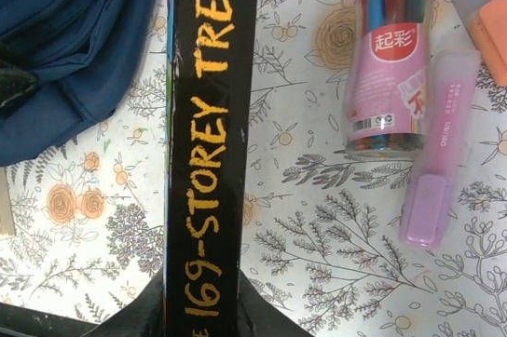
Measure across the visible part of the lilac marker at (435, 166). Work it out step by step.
Real size: about 11.5 cm
Endpoints: (420, 245), (459, 49)
Size in the image = sqrt((459 - 420)^2 + (245 - 49)^2) = 200 px
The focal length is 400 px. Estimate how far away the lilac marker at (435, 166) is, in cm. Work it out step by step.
Depth = focal length * real size / size in the image = 400 * 11.5 / 200 = 23.0 cm
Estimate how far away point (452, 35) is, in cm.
24.0
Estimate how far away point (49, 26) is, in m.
0.32
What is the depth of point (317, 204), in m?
0.28
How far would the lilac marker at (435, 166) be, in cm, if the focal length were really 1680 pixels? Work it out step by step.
Depth = focal length * real size / size in the image = 1680 * 11.5 / 200 = 96.6 cm
